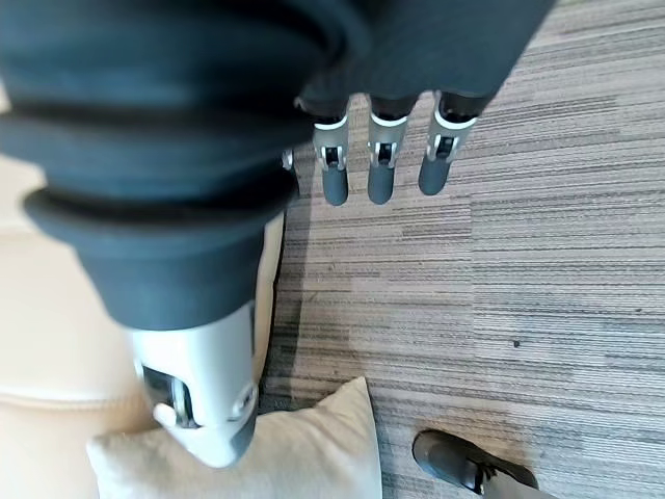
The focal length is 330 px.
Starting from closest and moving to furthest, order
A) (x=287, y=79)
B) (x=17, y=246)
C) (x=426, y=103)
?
(x=287, y=79)
(x=17, y=246)
(x=426, y=103)

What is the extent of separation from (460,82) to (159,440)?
1.337 feet

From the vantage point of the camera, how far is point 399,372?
588 mm

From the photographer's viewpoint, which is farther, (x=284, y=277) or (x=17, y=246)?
(x=284, y=277)

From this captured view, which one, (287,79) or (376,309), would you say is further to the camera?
(376,309)

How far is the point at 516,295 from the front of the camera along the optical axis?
0.556 metres

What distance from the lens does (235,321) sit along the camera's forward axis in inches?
2.59

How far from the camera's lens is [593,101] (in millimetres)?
578

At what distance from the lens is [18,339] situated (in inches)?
14.68

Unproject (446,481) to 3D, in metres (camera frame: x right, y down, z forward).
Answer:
(0.203, 0.346, 0.530)

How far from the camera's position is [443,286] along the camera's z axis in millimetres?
596

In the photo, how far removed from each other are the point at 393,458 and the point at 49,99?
64.5 cm

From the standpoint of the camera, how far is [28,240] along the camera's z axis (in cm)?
40.7

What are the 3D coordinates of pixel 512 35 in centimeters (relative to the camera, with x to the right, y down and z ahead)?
(3.7, -4.4, 6.3)

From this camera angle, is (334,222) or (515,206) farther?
(334,222)

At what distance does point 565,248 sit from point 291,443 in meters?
0.527

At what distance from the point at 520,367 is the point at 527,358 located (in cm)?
1.9

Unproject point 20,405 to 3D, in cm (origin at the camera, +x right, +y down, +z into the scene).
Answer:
(-32.3, 15.1, 35.0)

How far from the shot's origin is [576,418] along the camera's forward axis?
497mm

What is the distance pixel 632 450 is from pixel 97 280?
0.689m

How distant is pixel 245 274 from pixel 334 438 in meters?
0.498

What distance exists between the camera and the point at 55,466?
12.86 inches

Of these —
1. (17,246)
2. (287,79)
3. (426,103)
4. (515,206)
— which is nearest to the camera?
(287,79)
